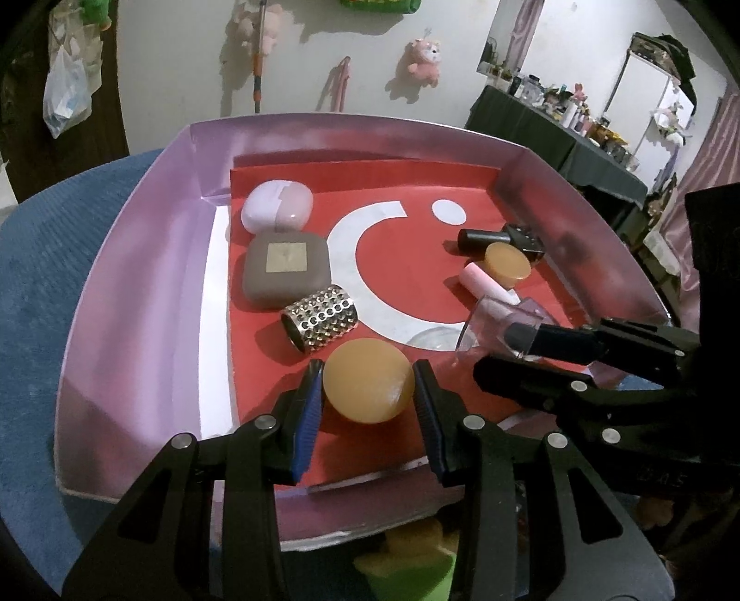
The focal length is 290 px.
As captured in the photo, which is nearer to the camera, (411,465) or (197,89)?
(411,465)

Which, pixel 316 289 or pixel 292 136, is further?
pixel 292 136

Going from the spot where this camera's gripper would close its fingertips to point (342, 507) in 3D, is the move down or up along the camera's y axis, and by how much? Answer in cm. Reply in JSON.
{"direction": "down", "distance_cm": 4.6}

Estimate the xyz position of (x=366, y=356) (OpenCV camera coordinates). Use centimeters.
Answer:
(-0.1, 2.5, 11.7)

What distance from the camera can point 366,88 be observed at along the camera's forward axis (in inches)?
43.18

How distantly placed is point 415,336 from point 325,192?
5.48 inches

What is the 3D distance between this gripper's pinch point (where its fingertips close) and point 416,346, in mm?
36

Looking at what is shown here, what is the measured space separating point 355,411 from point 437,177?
0.730ft

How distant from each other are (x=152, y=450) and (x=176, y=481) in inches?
2.14

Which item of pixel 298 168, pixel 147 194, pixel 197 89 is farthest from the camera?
pixel 197 89

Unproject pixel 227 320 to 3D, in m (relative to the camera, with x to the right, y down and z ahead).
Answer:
(-0.076, 0.013, 0.142)

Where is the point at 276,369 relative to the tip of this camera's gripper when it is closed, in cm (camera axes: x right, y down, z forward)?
(-4.4, 0.1, 0.1)

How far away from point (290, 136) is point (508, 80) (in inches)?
62.68

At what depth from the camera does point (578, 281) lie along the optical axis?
0.207m

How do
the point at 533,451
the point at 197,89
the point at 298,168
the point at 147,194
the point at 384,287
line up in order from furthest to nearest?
the point at 197,89, the point at 298,168, the point at 384,287, the point at 147,194, the point at 533,451

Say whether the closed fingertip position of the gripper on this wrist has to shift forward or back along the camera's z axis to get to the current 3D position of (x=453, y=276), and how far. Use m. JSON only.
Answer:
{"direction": "forward", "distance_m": 0.063}

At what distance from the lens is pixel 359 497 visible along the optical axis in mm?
95

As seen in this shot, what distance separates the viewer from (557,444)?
0.199 ft

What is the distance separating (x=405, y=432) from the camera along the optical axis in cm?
12.2

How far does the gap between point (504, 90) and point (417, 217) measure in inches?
60.77

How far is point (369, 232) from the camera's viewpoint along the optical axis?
204 millimetres

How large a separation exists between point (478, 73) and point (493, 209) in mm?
1476

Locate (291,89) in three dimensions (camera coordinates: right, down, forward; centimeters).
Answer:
(-34.1, -92.0, 100.2)

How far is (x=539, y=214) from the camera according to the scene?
0.240m

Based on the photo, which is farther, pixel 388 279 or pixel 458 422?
pixel 388 279

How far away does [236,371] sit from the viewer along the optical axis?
0.126 metres

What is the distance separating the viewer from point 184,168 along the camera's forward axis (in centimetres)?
15.6
